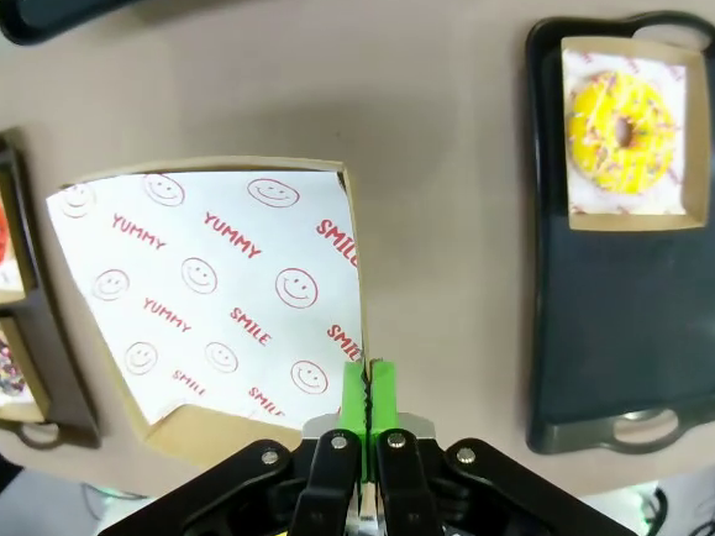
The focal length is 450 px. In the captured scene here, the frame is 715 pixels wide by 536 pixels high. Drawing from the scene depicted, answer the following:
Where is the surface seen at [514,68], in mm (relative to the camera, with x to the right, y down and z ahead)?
(123, -157, 313)

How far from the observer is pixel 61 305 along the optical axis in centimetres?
42.8

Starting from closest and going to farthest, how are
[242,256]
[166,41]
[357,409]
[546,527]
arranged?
[546,527]
[357,409]
[242,256]
[166,41]

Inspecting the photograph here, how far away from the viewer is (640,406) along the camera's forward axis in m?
0.388

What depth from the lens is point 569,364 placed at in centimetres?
37.9

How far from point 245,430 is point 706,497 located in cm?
245.8

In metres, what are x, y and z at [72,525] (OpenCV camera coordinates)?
(-1.736, 1.561, 1.996)

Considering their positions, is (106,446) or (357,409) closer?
(357,409)

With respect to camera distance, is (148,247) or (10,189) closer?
(148,247)

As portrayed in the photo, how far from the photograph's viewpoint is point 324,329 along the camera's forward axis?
0.168m

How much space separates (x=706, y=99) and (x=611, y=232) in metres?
0.148

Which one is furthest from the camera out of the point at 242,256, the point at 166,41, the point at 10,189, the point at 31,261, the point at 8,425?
the point at 8,425

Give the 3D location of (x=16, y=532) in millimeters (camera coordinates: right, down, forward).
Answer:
(-2519, 1949, 2162)

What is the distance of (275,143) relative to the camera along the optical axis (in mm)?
351

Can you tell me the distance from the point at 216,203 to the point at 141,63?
11.12 inches

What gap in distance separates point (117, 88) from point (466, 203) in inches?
12.90

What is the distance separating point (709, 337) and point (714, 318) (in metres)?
0.022

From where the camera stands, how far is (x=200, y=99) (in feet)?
1.133

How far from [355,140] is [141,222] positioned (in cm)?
21.4

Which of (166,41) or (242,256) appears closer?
(242,256)

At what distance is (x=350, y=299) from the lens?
0.523 feet

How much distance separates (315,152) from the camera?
351mm

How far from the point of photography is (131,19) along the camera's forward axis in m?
0.326
